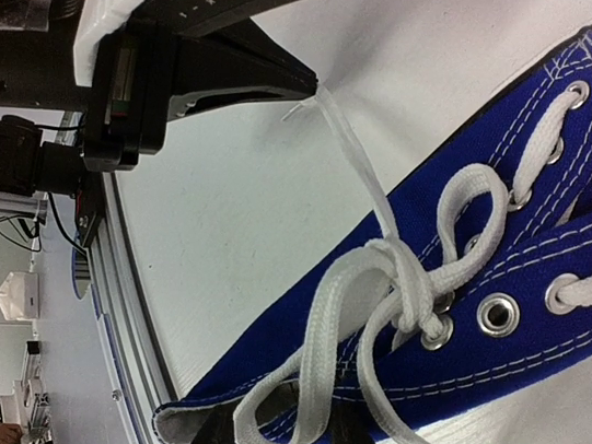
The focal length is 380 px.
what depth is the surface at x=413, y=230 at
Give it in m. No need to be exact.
0.12
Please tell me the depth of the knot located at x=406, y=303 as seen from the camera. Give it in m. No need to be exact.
0.09
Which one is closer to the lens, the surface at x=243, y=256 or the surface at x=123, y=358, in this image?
surface at x=243, y=256
